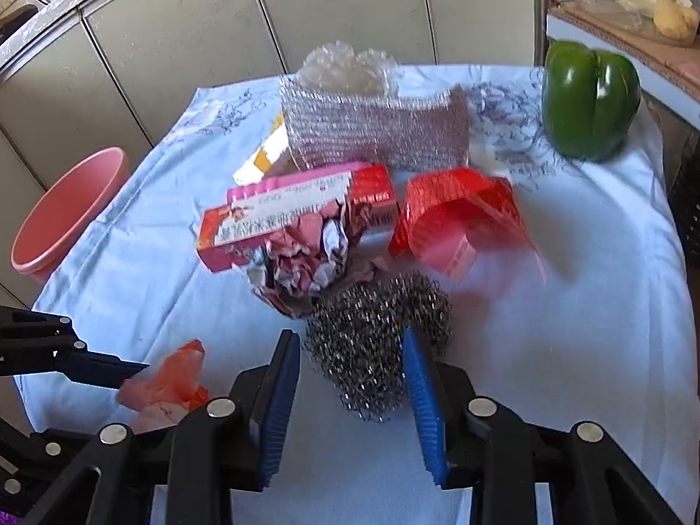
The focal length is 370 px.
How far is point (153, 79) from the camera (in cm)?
72.8
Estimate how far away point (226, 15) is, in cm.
68.1
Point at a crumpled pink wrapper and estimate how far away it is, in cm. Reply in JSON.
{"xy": [308, 263], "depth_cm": 18.3}
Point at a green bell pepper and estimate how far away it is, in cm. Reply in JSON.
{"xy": [589, 104], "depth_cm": 19.5}
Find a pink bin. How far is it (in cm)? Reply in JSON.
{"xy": [68, 209], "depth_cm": 46.1}
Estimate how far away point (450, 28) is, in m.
0.84
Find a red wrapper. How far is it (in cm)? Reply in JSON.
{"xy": [457, 215], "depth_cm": 16.2}
